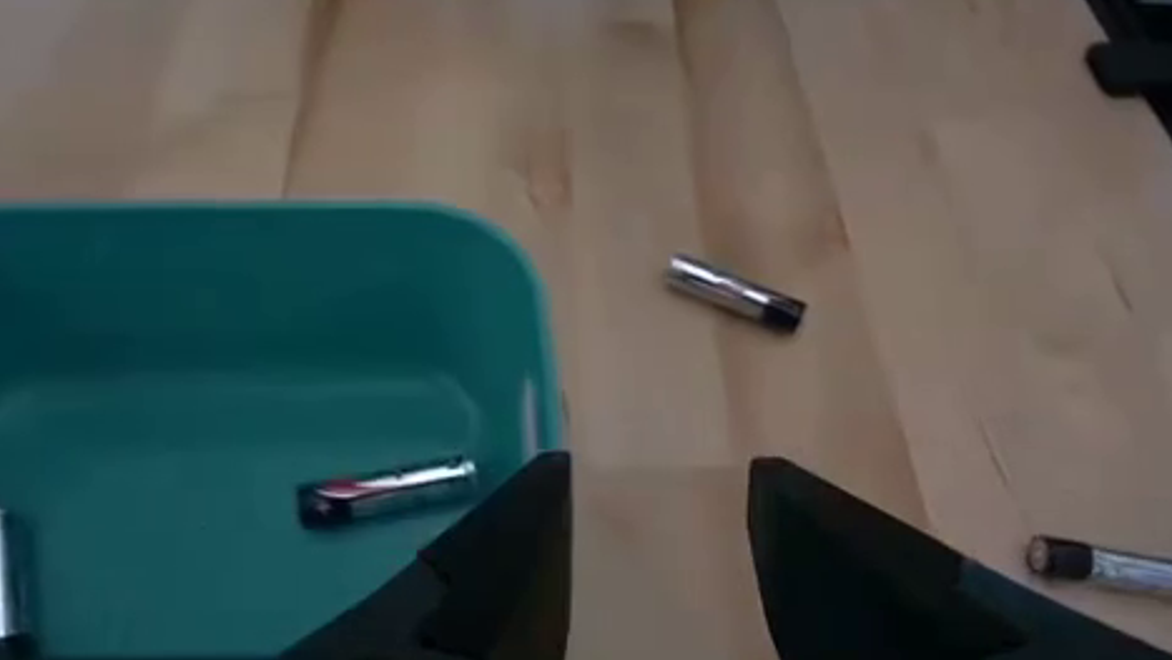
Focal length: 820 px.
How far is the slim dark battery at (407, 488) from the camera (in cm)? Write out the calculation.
Physical size ≈ 4.3 cm
Edges: (300, 508), (475, 476)
Apparent size = √((475 − 300)² + (508 − 476)²) = 178 px
Depth = focal length × physical size / apparent size = 820 × 4.3 / 178 = 19.8 cm
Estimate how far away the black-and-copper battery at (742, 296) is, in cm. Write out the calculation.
Physical size ≈ 4.2 cm
Edges: (671, 266), (800, 320)
Apparent size = √((800 − 671)² + (320 − 266)²) = 140 px
Depth = focal length × physical size / apparent size = 820 × 4.2 / 140 = 24.6 cm
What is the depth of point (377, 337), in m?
0.211
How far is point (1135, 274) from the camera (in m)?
0.280
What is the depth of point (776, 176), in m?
0.286
